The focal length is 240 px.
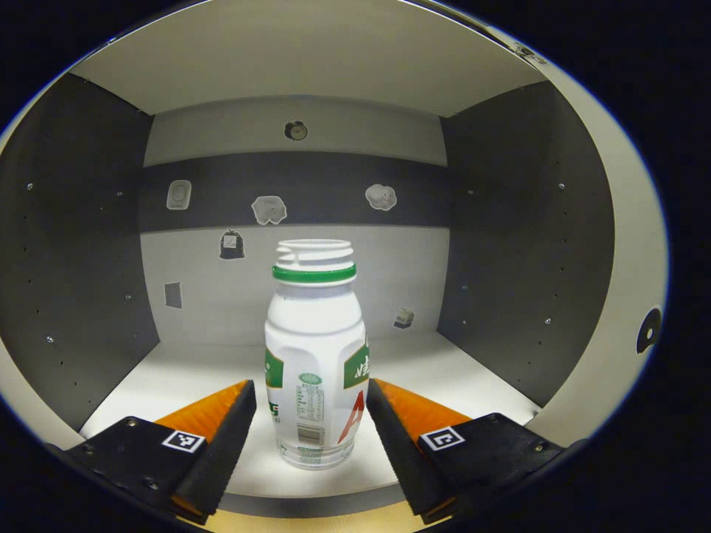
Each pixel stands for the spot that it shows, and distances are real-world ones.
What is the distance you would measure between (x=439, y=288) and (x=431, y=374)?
7.01 inches

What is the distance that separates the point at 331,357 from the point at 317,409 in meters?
0.04

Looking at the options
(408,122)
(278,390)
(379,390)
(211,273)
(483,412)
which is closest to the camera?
(278,390)

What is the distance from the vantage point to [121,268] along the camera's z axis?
19.2 centimetres

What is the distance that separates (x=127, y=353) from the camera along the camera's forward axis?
0.18 meters

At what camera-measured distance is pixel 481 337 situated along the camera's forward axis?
0.30 m

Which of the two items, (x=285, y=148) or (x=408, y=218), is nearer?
(x=285, y=148)

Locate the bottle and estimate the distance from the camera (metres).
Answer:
(315, 363), 0.092 metres

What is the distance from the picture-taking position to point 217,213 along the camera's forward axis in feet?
0.88

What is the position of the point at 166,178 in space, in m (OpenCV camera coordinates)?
(-0.254, -0.146, 0.229)

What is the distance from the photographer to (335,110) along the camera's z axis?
0.939 feet

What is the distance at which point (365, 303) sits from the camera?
1.189ft

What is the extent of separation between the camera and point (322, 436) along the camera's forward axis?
0.10 m

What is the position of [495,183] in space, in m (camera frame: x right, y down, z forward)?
(0.199, -0.127, 0.266)

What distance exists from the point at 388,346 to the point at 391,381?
3.77 inches

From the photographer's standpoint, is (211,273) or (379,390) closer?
(379,390)

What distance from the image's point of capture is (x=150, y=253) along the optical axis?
0.797 feet

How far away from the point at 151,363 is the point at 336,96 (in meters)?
0.54
